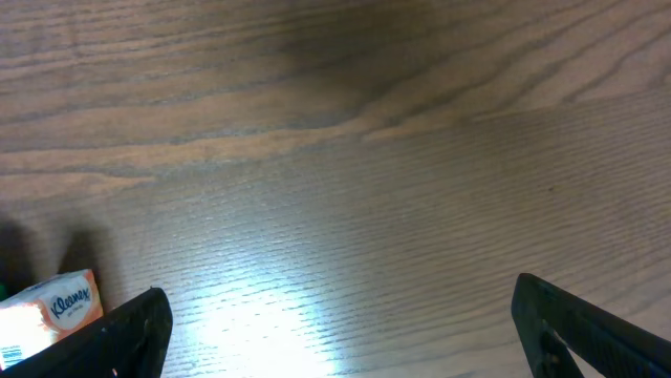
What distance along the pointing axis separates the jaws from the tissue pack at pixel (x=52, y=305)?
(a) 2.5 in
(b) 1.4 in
(a)
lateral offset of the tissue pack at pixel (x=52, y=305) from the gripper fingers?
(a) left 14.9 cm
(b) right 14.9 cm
(a)
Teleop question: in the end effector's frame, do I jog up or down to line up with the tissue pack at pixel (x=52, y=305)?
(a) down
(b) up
(a)
